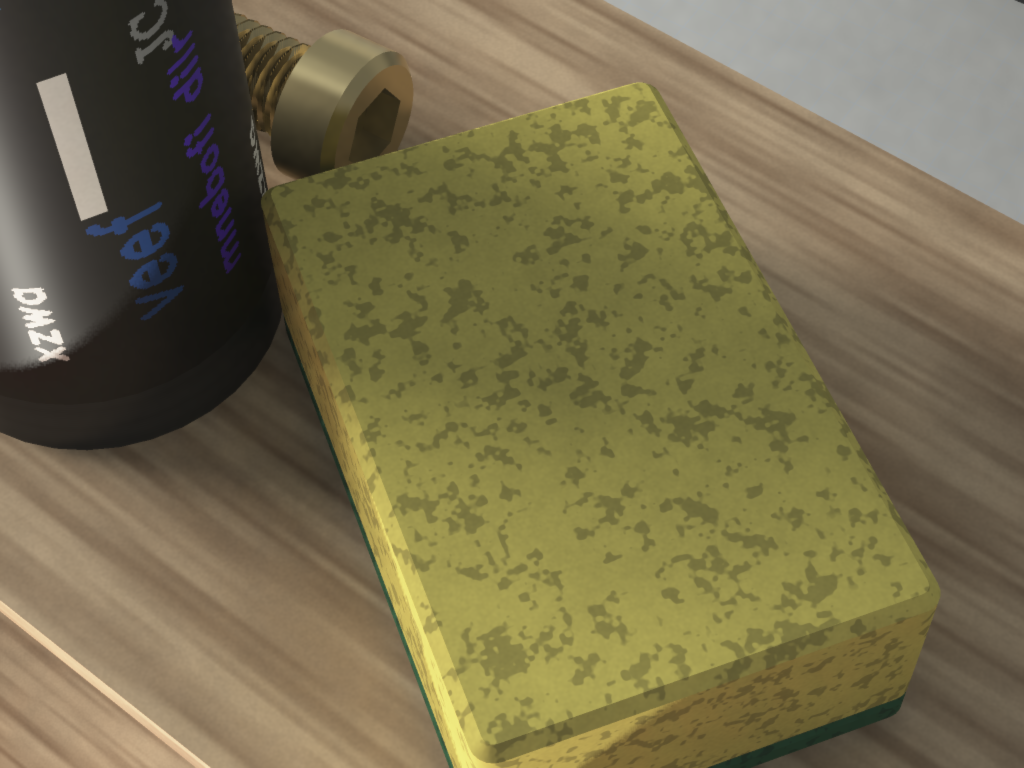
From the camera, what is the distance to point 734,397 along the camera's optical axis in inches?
11.74

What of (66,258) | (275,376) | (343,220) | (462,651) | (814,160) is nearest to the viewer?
(462,651)

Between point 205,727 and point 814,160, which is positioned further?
point 814,160

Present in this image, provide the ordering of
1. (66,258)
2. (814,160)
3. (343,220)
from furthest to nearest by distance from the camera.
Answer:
(814,160)
(343,220)
(66,258)

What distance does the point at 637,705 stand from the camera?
27.0 cm

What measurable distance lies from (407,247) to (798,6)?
71.82 inches

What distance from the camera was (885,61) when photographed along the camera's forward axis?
201.7cm

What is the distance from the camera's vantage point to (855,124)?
1.967 m

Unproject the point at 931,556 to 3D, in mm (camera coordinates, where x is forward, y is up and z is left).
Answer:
(327, -30, -73)

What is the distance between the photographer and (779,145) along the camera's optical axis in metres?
0.382

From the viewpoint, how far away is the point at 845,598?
27.8 cm

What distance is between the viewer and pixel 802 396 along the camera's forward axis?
298mm

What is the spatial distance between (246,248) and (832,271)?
114 mm

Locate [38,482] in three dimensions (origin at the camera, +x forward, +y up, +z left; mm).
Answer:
(339, -18, 86)

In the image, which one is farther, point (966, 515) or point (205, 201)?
point (966, 515)

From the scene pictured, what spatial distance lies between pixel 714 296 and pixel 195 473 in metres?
0.100

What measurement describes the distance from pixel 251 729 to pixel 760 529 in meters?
0.092

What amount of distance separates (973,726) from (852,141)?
0.129 meters

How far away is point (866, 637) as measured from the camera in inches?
10.94

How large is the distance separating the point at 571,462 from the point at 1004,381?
0.328ft

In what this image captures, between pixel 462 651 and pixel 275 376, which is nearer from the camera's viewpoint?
pixel 462 651

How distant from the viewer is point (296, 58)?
14.41 inches

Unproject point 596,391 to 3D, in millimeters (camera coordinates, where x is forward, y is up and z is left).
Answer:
(299, -1, -13)
